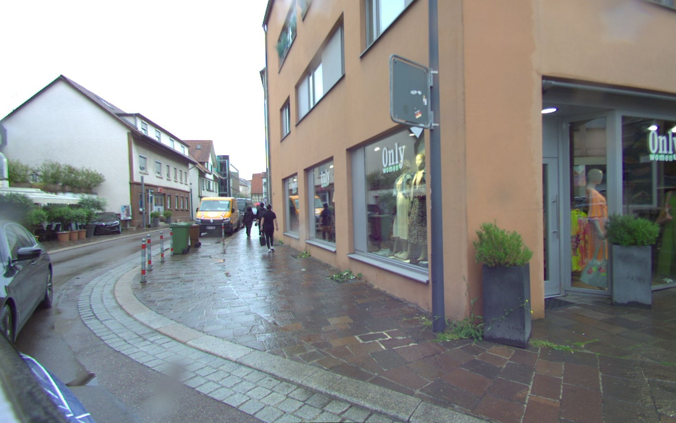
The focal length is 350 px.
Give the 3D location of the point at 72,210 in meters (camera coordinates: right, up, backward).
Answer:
(-15.13, -0.03, -20.40)

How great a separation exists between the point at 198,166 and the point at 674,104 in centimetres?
4825

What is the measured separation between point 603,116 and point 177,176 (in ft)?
126

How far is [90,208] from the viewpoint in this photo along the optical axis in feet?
67.0

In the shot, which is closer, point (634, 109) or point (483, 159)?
point (483, 159)

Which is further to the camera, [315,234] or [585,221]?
[315,234]

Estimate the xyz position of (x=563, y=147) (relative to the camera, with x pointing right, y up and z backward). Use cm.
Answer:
(348, 92, -531)

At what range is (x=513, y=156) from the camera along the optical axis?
13.4ft

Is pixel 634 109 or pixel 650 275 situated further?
pixel 634 109

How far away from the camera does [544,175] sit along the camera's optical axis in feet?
14.0

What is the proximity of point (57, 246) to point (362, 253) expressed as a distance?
17.6 metres

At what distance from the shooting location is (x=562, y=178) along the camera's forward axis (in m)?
5.28

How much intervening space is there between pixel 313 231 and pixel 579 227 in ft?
22.7

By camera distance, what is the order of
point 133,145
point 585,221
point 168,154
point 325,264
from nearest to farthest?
point 585,221 → point 325,264 → point 133,145 → point 168,154

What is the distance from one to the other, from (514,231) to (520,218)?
54cm

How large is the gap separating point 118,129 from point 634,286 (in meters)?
30.4

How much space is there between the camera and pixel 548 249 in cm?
422

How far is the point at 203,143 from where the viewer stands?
52.2 m

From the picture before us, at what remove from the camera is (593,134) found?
5110mm

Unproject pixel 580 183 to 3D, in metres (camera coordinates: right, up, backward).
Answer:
(3.69, 0.39, -5.24)

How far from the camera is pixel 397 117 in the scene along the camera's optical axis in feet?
11.8

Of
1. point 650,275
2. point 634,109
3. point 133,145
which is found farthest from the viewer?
point 133,145

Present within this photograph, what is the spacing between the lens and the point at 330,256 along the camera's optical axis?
29.2ft
